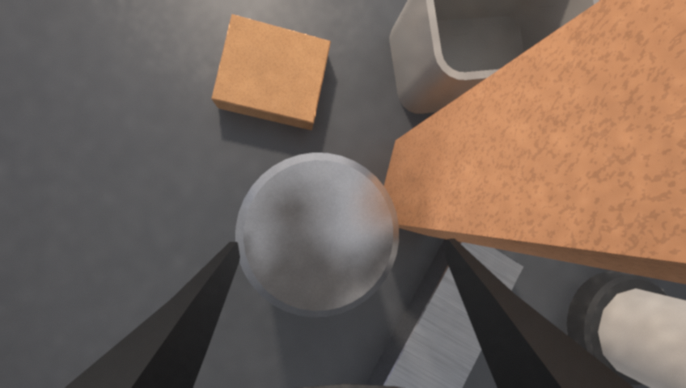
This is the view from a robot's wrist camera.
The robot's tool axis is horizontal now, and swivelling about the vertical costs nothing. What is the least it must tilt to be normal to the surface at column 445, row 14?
approx. 0°
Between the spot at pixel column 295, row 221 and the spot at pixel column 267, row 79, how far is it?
approx. 0.13 metres
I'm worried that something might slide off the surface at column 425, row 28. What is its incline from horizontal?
approx. 89°
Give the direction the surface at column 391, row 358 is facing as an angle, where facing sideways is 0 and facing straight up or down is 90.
approx. 0°
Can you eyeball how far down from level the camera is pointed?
approx. 81°
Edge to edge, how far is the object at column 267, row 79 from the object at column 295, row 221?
approx. 0.04 metres
